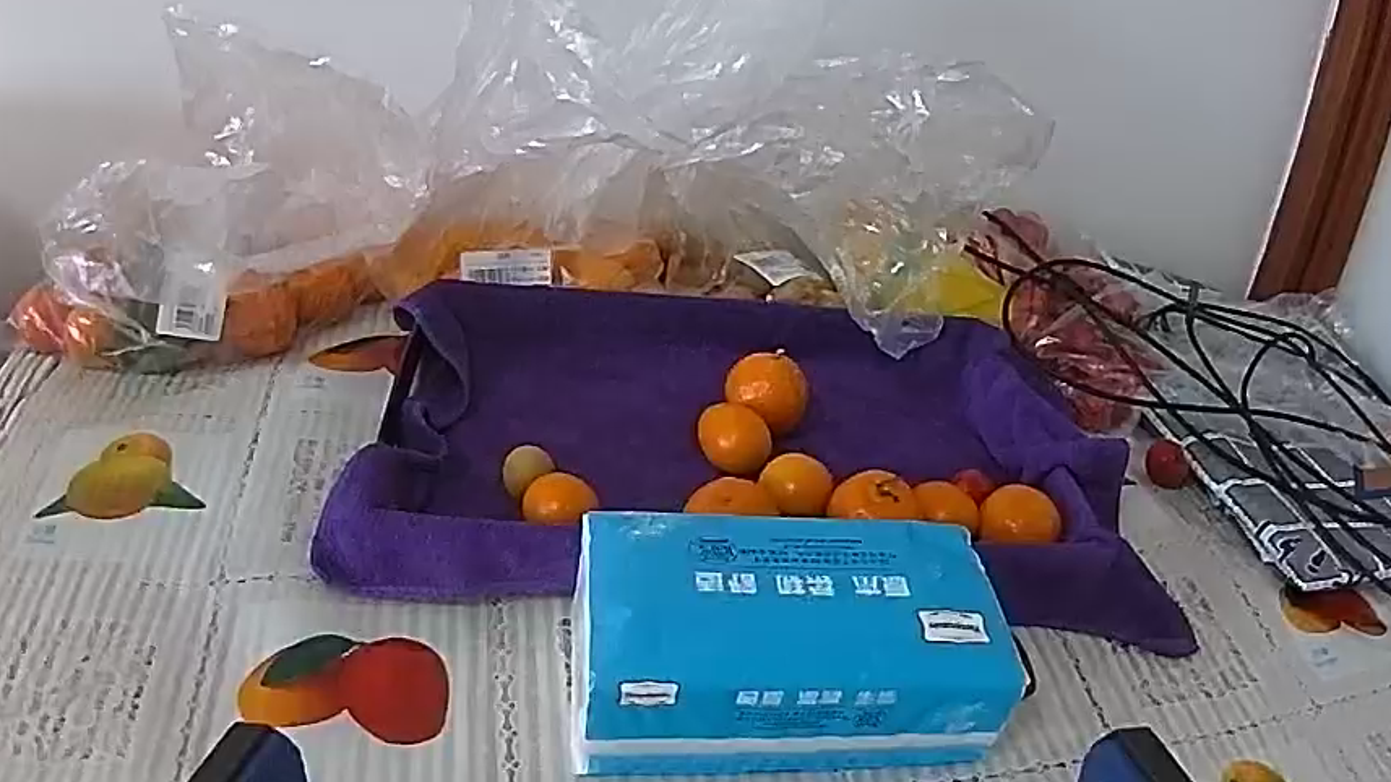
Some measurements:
Query: Check whether the tissue box measures more than 20 centimeters from side to side. (Y/N)
Result: N
Query: Next: the purple cloth-lined tray or the tissue box, which is closer to the camera? Reply in plain English.
Result: Pretty sure it's the tissue box.
